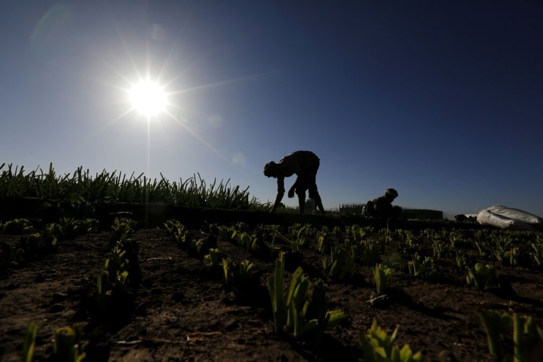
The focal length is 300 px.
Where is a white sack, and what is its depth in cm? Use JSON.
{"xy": [501, 221], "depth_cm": 428.4}
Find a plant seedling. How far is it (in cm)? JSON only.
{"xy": [338, 263], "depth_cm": 116.3}
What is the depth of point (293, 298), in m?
0.91
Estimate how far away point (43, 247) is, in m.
1.21
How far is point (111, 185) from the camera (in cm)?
252.8
